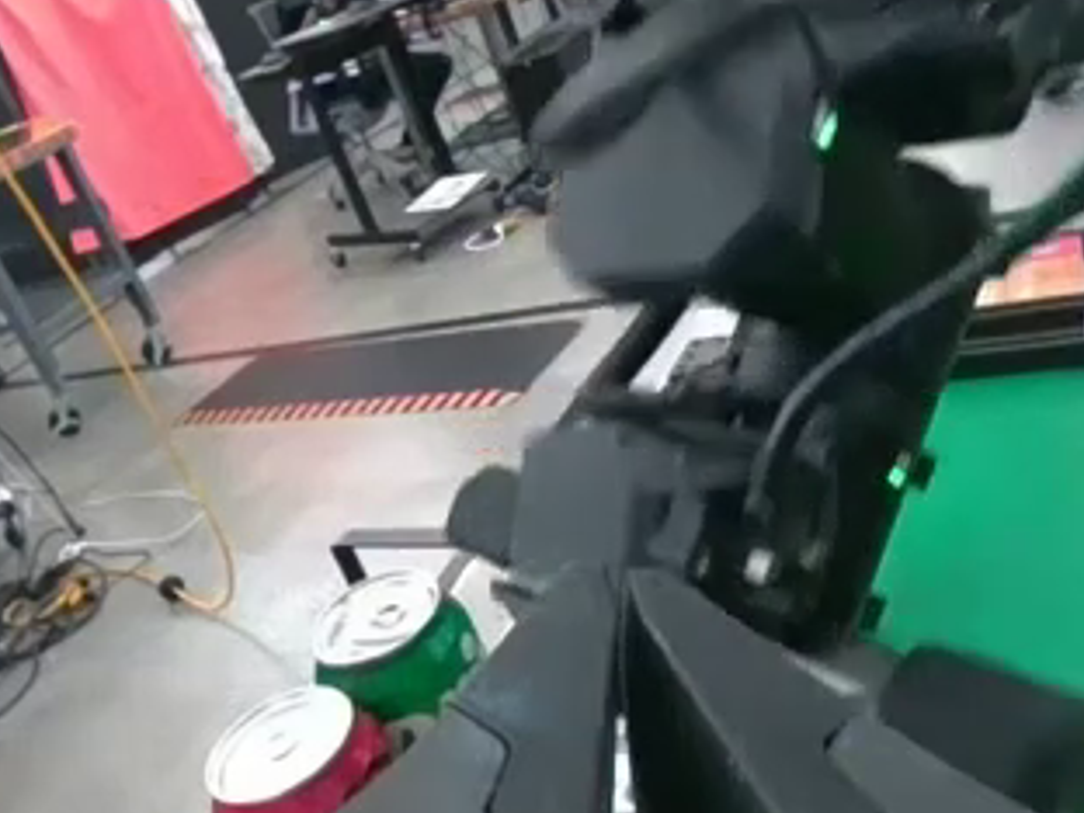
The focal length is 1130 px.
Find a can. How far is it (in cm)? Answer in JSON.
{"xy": [390, 644], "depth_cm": 41.4}
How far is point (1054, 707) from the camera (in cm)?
23.1
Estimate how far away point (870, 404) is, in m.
0.275
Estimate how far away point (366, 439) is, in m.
3.201
